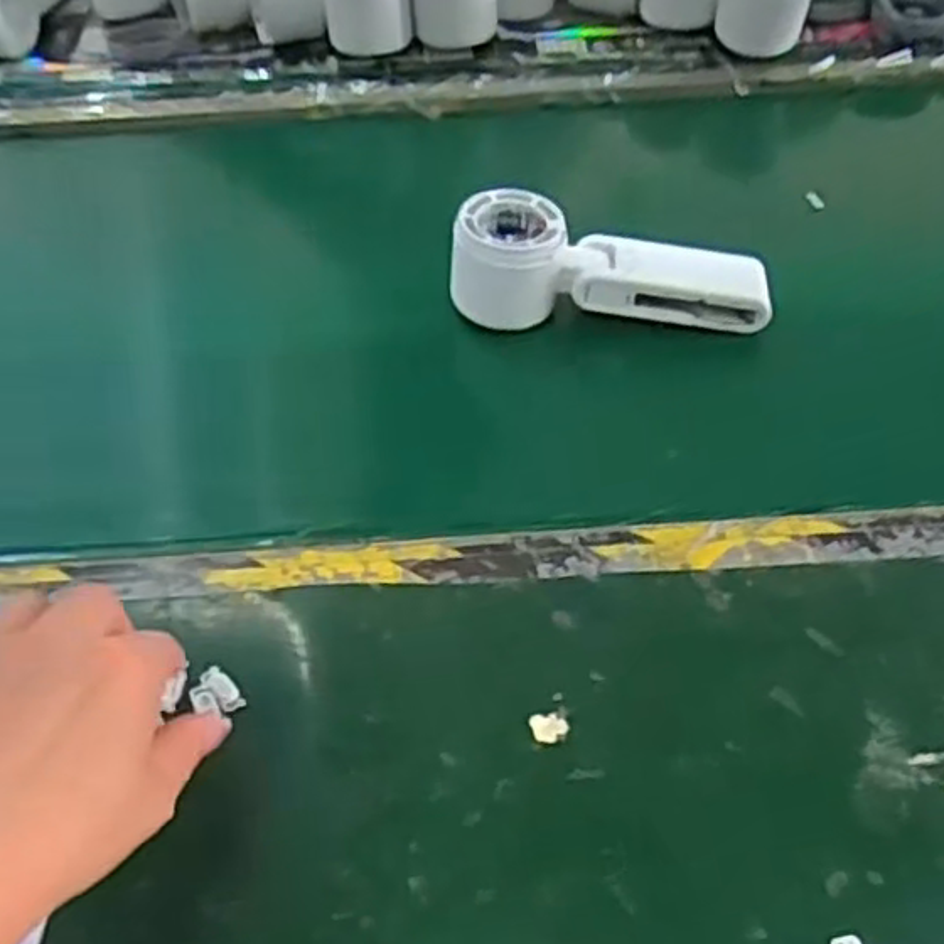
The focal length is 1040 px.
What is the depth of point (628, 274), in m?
0.527
